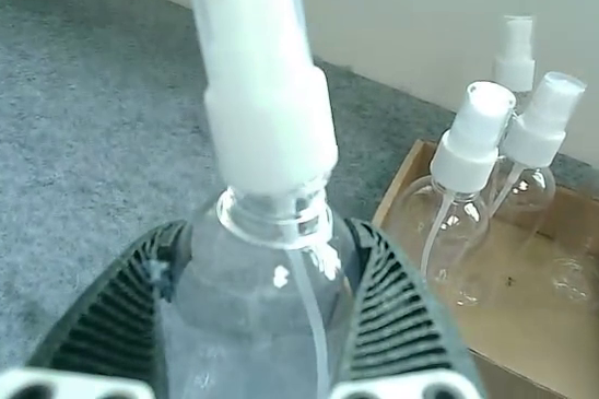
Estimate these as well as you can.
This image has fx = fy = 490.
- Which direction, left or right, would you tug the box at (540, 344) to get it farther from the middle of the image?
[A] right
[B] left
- A
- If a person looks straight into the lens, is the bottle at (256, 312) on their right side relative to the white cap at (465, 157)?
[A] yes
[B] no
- A
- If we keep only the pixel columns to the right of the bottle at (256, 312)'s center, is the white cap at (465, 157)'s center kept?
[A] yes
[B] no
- A
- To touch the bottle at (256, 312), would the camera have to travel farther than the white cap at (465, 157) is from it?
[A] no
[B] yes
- A
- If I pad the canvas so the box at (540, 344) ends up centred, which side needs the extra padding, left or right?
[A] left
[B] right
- B
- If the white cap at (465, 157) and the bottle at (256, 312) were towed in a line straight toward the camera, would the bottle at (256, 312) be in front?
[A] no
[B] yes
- B
